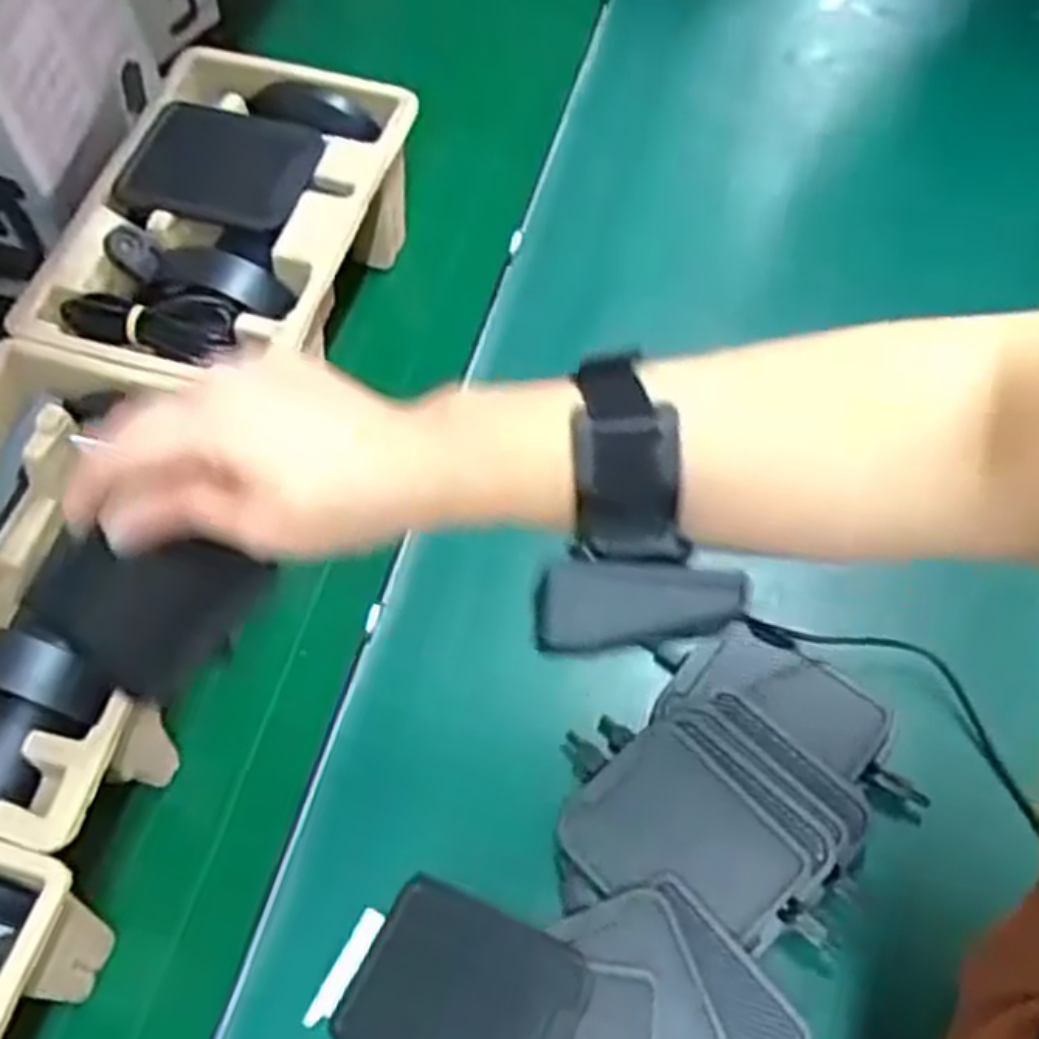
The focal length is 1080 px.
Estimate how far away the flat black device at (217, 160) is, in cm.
60.3
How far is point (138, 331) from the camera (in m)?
0.547
